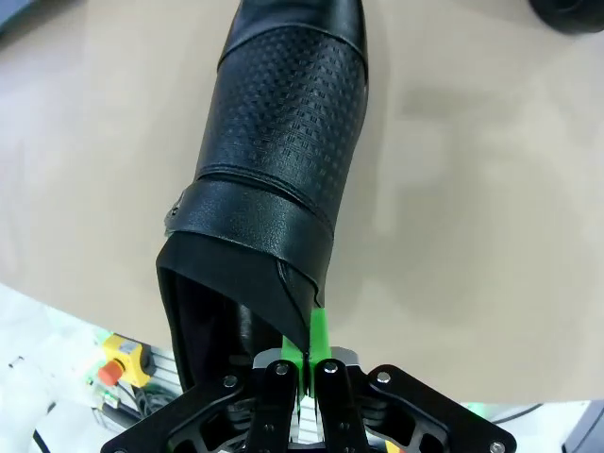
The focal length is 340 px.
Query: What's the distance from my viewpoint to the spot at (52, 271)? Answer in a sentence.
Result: From the viewpoint of this photo, the spot at (52, 271) is 361 mm away.
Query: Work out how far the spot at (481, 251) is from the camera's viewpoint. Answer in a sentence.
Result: In camera coordinates, the spot at (481, 251) has a depth of 223 mm.
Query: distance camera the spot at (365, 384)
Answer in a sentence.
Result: Along the camera's viewing axis, the spot at (365, 384) is 97 mm out.
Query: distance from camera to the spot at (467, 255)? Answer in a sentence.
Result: From the lens, the spot at (467, 255) is about 227 mm away.
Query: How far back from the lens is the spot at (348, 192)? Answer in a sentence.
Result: Seen from the camera, the spot at (348, 192) lies at a depth of 237 mm.
